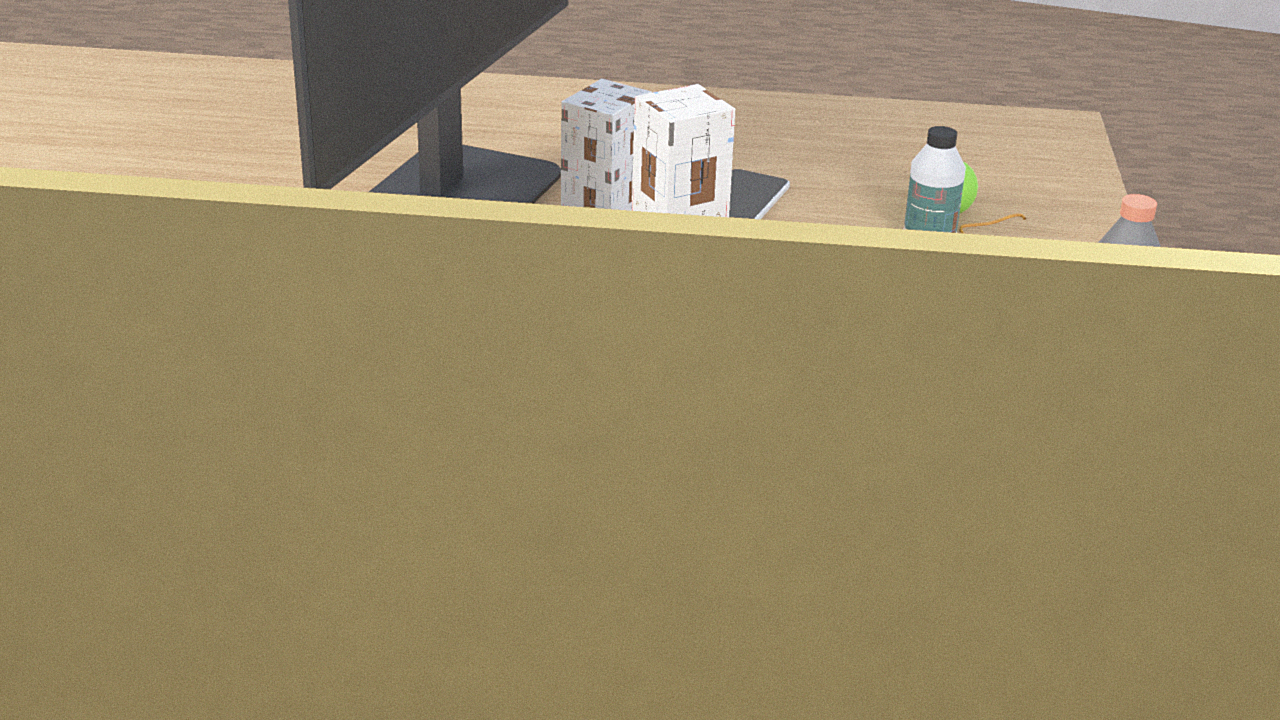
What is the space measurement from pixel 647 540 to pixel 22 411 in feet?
1.08

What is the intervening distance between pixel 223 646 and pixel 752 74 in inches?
122.85

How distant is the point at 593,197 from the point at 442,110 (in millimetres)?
184

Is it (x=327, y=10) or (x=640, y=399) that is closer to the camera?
(x=640, y=399)

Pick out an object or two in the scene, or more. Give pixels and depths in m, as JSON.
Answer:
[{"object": "bottle", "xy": [936, 184], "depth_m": 1.742}, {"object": "box", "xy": [598, 146], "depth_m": 1.760}]

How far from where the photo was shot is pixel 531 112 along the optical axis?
2.07m

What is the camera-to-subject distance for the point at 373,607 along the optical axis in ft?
3.02

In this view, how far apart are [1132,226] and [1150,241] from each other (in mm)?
22

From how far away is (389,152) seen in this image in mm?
1957

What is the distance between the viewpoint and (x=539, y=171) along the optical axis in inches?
74.82

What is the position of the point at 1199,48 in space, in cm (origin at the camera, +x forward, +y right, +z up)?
(414.4, 135.9, 75.7)

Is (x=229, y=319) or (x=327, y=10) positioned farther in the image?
(x=327, y=10)

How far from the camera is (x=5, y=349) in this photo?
2.819ft

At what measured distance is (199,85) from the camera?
2112 millimetres

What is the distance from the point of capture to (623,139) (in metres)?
1.77

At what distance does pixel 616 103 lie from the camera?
175.9 centimetres

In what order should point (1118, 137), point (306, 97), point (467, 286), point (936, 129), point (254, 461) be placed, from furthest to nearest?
point (1118, 137)
point (936, 129)
point (306, 97)
point (254, 461)
point (467, 286)

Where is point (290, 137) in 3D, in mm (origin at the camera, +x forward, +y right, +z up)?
(1986, -407, 259)
